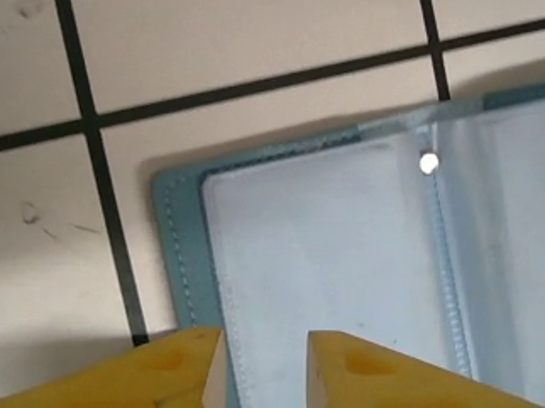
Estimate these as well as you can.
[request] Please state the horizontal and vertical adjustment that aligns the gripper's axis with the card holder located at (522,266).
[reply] right: 7.4 centimetres, then down: 5.2 centimetres
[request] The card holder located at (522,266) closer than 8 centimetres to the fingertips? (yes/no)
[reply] no
